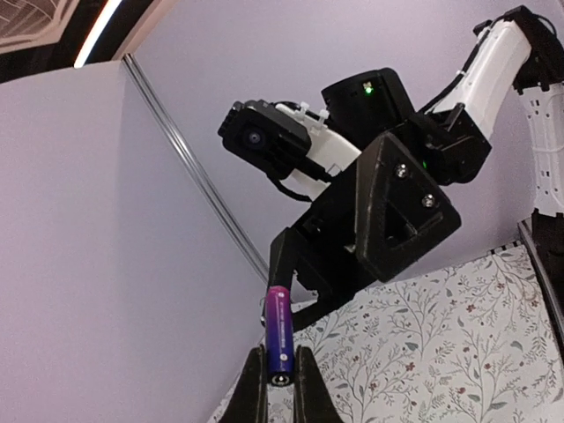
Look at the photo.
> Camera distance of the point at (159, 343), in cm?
From the viewpoint of this photo, the point at (159, 343) is 60.2 centimetres away.
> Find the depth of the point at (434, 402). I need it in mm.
The camera sees the point at (434, 402) at a depth of 356 millimetres.
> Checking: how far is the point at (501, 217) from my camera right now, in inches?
Seen from the camera, the point at (501, 217) lies at a depth of 22.9 inches.
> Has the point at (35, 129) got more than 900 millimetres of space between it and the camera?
nope
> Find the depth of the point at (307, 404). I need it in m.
Measured from the camera, the point at (307, 404) is 0.061 metres away.
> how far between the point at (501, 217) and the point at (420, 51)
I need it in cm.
distance from the point at (501, 217) to the point at (420, 51) is roughly 42.3 centimetres
